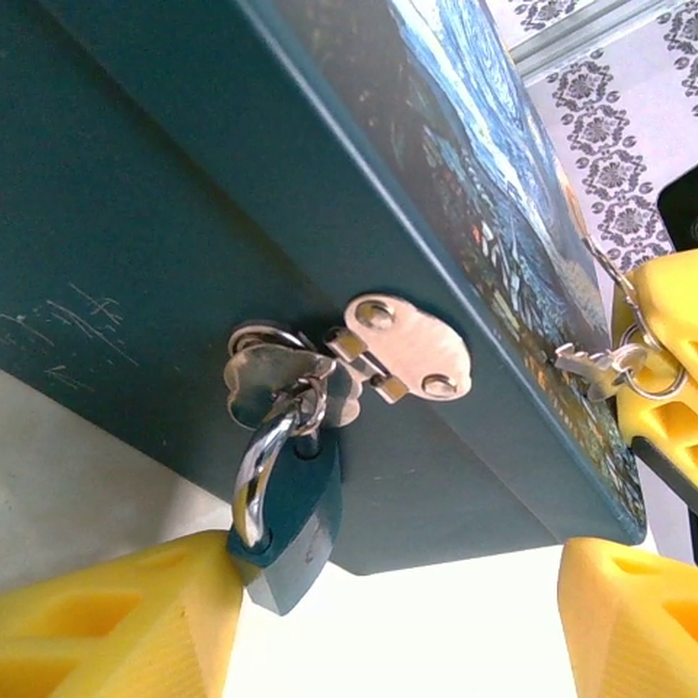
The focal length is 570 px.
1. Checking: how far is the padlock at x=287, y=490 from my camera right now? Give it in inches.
3.6
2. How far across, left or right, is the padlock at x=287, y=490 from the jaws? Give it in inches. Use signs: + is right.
-0.7
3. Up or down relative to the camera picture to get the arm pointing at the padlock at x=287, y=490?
up
